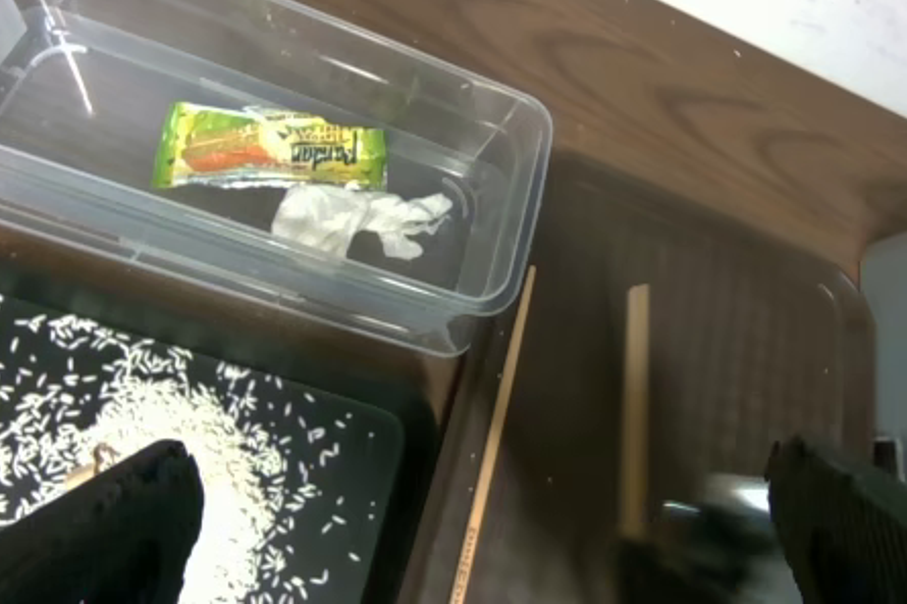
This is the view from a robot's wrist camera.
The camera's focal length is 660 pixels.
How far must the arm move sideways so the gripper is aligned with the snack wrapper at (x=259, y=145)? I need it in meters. 0.136 meters to the left, approximately.
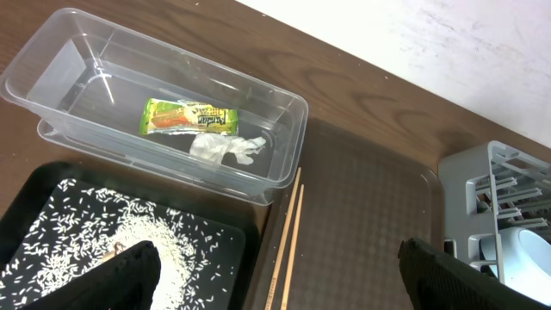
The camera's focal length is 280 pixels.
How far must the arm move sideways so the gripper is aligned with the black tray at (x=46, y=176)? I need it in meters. 0.284 meters to the left, approximately.
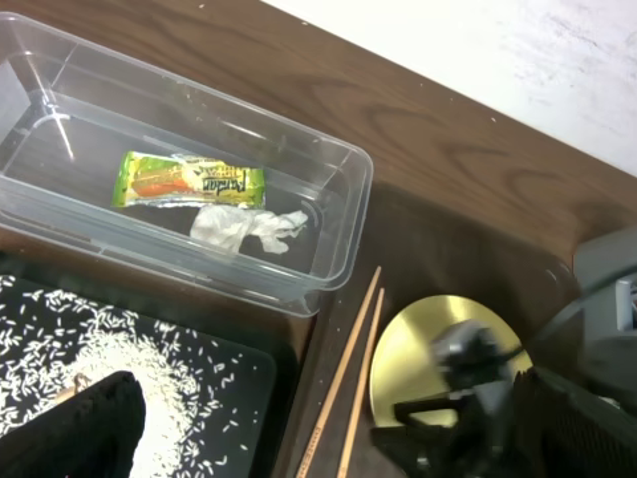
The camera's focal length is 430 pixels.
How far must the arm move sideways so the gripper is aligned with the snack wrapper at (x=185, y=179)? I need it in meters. 0.134 meters to the left, approximately.
